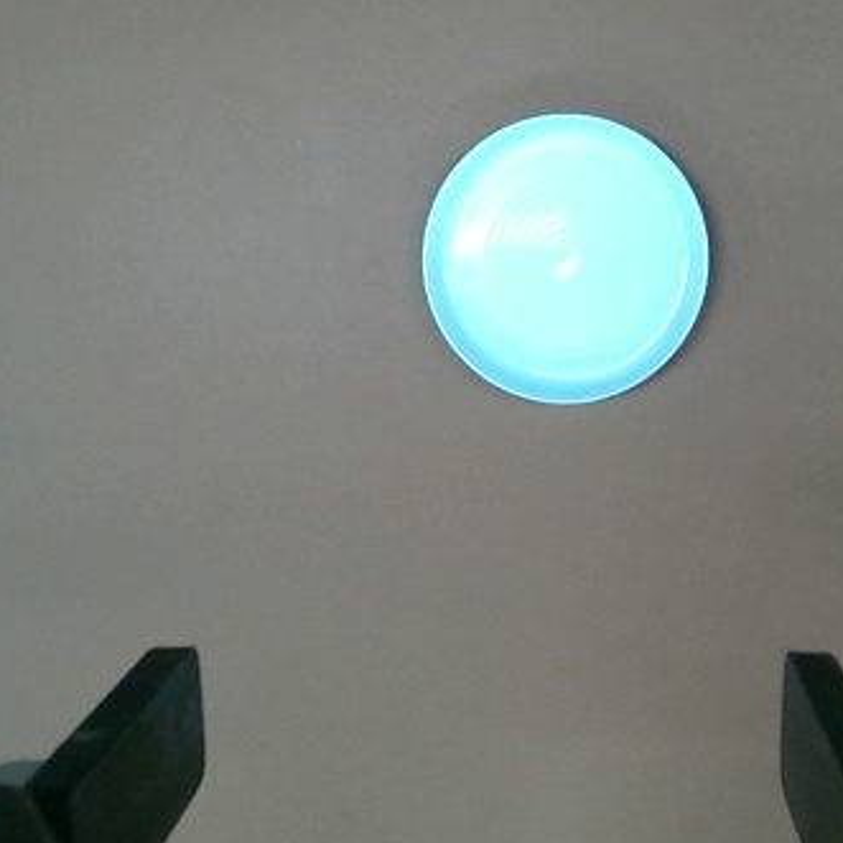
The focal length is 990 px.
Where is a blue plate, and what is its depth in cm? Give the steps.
Pixel: (564, 253)
Edges: (565, 115), (565, 403)
Apparent size = 403 − 115 = 288 px
Real size ≈ 18.5 cm
Depth = focal length × real size ÷ apparent size = 990 × 18.5 ÷ 288 = 63.6 cm
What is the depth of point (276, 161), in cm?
67.7
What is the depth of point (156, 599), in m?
0.712
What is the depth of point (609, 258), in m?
0.636
